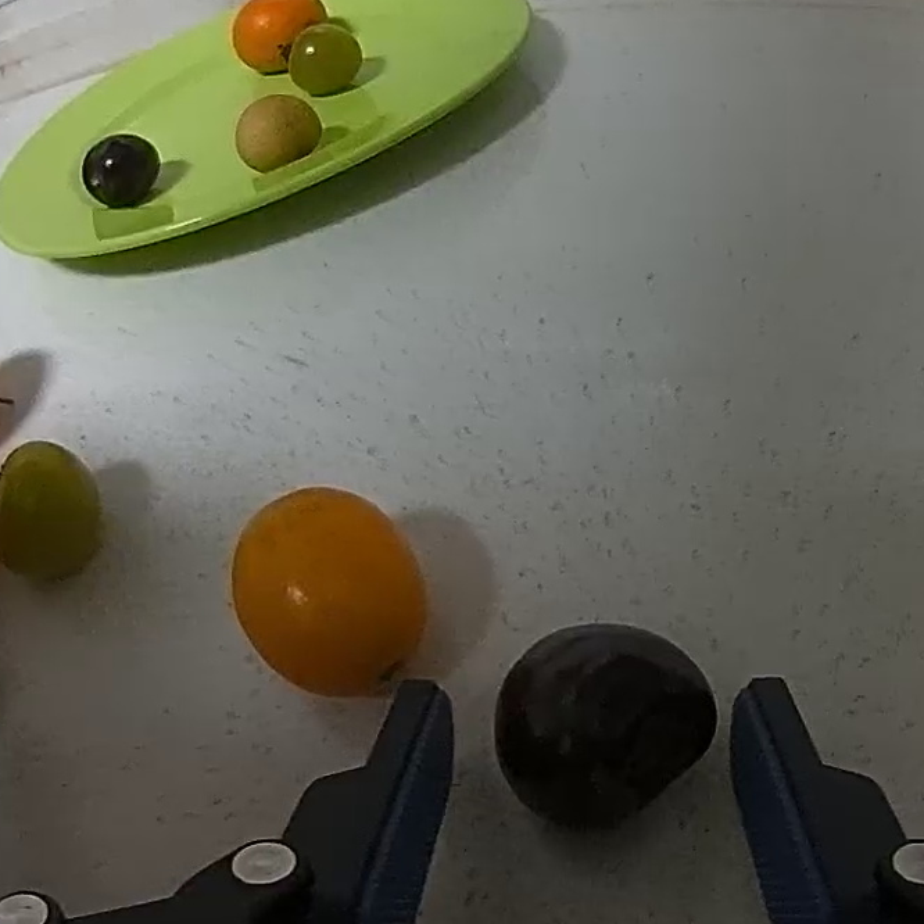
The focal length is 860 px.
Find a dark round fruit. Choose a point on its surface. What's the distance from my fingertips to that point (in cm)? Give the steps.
Where the fingertips would meet: pixel (597, 707), depth: about 12.9 cm
Dark round fruit: pixel (604, 726), depth: about 10.7 cm
Ahead = object depth - fingertip depth = 10.7 - 12.9 = -2.2 cm
Right of the fingertips: about 0.1 cm
Down from the fingertips: about -0.4 cm
Distance = sqrt(ahead^2 + right^2 + down^2) = sqrt((-2.2)^2 + 0.1^2 + (-0.4)^2) = 2.2 cm
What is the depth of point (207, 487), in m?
0.175
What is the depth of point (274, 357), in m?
0.201
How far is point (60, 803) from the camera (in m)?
0.129
